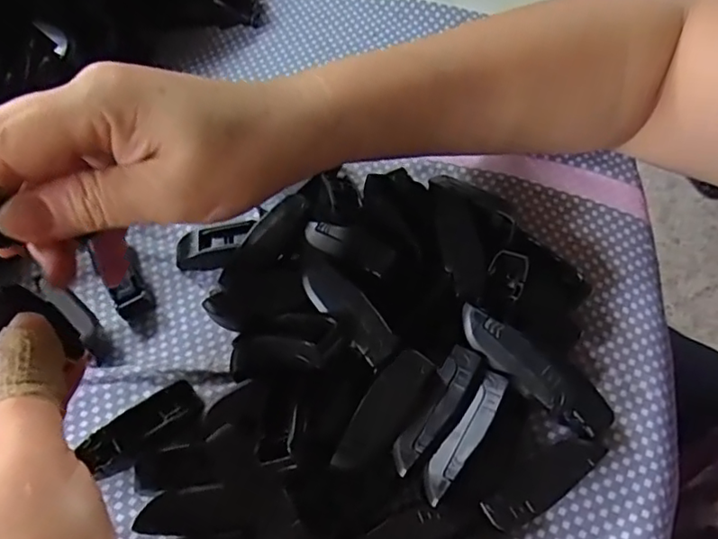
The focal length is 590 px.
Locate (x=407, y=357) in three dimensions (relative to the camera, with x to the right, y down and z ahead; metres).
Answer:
(0.019, 0.034, 0.228)

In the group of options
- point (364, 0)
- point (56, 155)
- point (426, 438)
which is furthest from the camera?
point (364, 0)

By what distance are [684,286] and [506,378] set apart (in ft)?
3.590

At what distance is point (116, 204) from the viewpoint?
194 millimetres

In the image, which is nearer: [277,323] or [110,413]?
[277,323]

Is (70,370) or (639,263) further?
(639,263)

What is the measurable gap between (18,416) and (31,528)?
3.5 centimetres

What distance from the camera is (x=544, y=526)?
0.778ft

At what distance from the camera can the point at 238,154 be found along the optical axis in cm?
19.8

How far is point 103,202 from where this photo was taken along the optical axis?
0.630ft

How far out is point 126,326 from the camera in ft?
0.944

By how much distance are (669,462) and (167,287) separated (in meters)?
0.242

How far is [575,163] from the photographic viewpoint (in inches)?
12.63

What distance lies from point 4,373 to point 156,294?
0.112 metres

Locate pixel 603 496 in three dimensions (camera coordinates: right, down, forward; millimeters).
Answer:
(99, 92, 242)

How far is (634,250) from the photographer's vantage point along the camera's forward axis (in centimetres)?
29.6

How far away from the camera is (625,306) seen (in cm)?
28.1

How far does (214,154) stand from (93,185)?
0.131 ft

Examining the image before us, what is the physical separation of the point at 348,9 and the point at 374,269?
8.99 inches

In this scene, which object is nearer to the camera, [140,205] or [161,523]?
[140,205]

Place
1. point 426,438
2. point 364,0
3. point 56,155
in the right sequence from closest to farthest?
point 56,155 → point 426,438 → point 364,0

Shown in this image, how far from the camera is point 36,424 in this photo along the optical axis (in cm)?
17.9

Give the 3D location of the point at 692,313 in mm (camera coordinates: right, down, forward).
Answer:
(640, 84, 1142)
